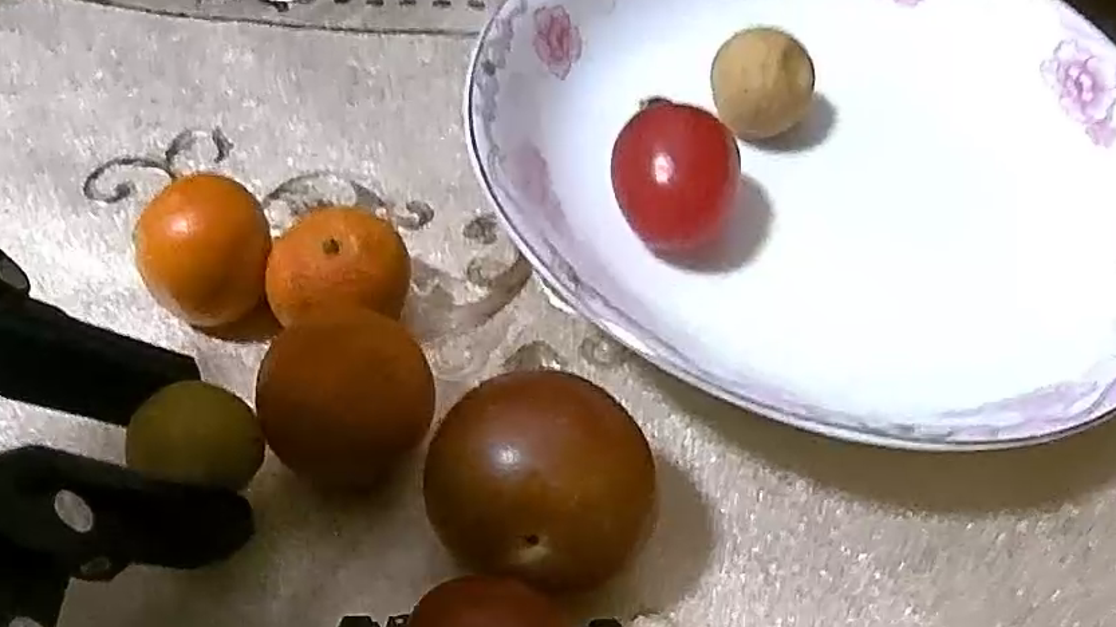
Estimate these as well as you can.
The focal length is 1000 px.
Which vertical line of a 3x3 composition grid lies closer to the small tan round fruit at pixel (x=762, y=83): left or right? right
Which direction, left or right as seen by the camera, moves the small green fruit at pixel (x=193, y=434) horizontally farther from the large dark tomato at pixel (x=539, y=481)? left
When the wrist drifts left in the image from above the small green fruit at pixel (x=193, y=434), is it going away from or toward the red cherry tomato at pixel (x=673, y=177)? away from
